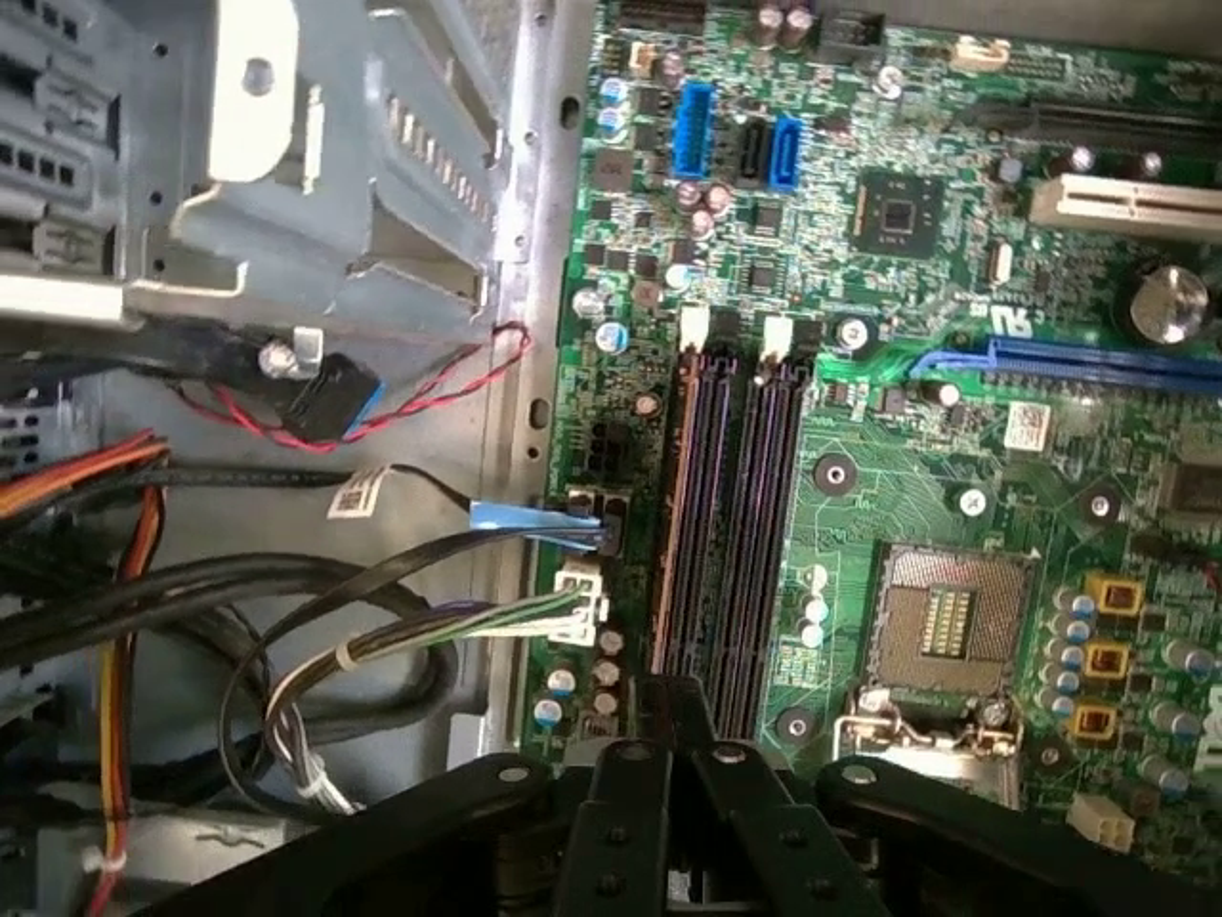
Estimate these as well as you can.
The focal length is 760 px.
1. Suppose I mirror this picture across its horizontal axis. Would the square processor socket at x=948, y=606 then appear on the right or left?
Right.
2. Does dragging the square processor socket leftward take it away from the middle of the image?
No.
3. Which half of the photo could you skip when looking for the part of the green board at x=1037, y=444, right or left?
Left.
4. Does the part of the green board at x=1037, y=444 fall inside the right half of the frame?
Yes.
